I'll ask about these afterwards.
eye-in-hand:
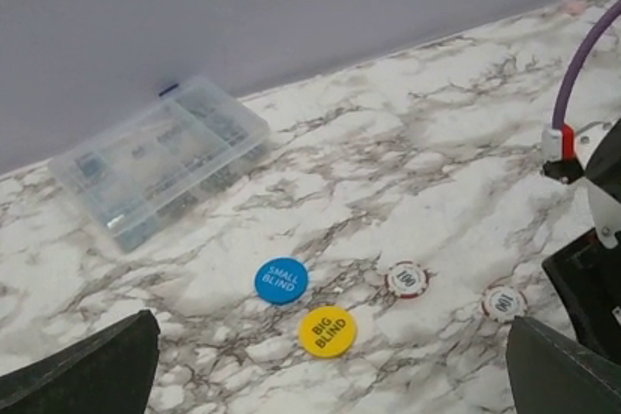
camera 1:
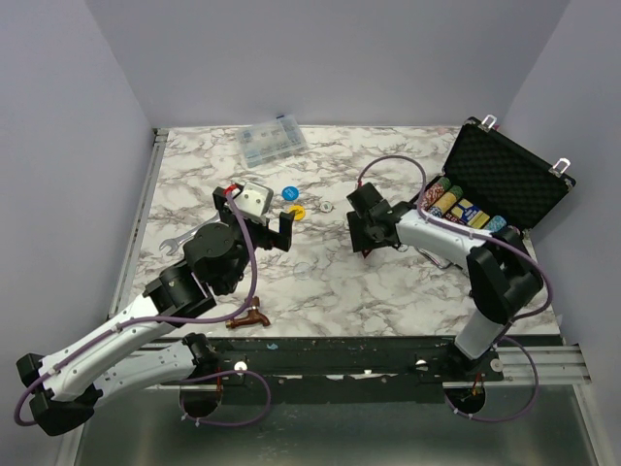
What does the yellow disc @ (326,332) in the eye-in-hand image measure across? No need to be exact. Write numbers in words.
fifty millimetres
